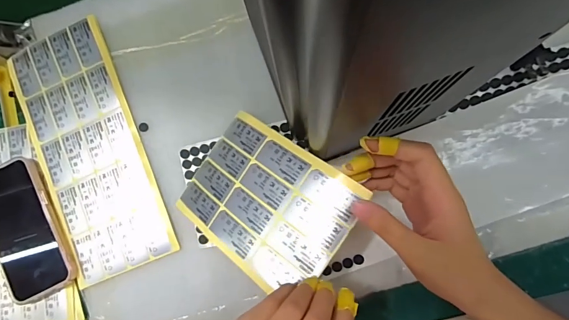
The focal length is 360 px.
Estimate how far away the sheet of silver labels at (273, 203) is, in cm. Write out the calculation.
Endpoints: (203, 160), (338, 250)
Actual size ≈ 14.8 cm
Apparent size = √((338 - 203)² + (250 - 160)²) = 162 px
Distance from the camera = focal length × actual size / apparent size = 360 × 14.8 / 162 = 32.9 cm
